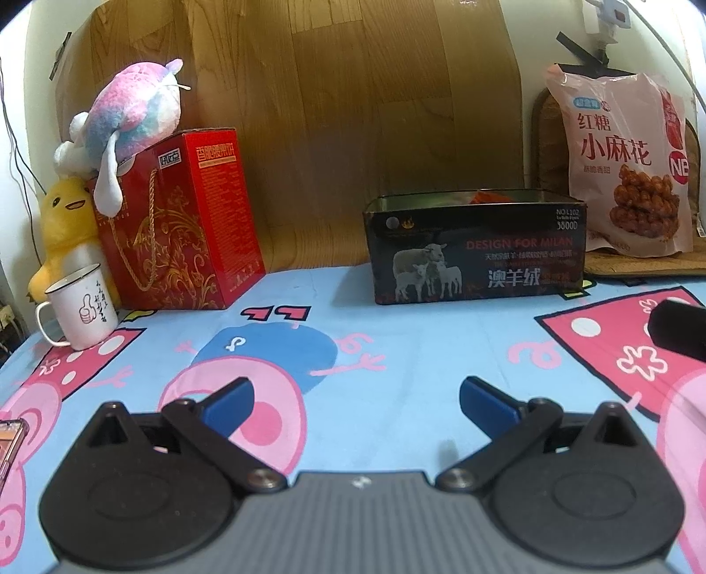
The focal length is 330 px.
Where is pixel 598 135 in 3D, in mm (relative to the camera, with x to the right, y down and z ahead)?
(284, -202, 278)

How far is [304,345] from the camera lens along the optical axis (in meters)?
0.26

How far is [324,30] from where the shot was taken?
30.6 cm

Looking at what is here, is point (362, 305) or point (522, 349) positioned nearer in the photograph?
point (522, 349)

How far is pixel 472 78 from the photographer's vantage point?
0.32m

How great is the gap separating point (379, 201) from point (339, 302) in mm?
135

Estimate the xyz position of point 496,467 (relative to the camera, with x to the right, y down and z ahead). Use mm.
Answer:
(30, 36, 62)

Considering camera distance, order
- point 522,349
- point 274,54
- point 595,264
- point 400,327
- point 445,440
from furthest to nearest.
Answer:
1. point 274,54
2. point 595,264
3. point 400,327
4. point 522,349
5. point 445,440

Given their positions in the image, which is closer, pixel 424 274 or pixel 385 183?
pixel 424 274

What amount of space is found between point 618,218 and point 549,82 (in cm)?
19.0

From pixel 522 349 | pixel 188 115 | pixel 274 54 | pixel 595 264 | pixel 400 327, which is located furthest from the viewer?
pixel 188 115

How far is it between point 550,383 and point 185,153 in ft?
1.24

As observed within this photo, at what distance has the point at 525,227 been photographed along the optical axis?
256mm

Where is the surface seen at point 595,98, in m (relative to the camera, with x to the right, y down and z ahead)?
(0.288, -0.253, 0.267)

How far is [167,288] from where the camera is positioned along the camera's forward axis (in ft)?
1.20

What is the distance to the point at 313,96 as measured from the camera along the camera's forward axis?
1.160ft

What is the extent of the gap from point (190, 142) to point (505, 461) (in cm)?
36.3

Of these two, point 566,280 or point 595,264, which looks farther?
point 595,264

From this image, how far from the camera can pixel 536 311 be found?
25.4cm

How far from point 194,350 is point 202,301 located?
0.328 feet

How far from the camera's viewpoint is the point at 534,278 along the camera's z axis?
0.899ft

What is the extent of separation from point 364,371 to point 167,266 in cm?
28.4

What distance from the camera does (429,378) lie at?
207 mm
